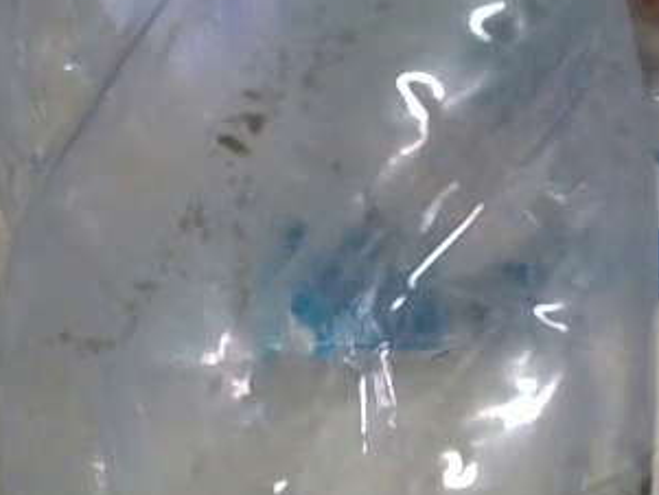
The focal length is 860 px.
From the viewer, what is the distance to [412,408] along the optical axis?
0.056 meters

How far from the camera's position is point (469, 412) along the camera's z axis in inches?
2.21

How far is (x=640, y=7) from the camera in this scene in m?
0.404

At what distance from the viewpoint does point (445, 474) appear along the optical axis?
5.4cm
